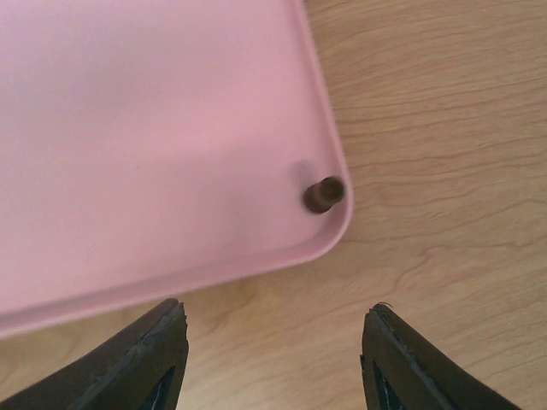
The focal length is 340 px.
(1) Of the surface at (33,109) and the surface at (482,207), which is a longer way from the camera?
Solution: the surface at (482,207)
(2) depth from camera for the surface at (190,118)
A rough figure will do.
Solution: about 187 mm
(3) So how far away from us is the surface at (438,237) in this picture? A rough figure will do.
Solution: about 199 mm
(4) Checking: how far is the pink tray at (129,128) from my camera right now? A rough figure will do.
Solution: about 181 mm
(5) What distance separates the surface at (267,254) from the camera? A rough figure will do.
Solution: about 180 mm
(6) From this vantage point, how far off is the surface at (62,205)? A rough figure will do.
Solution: about 170 mm
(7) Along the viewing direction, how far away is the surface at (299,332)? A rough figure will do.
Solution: about 179 mm
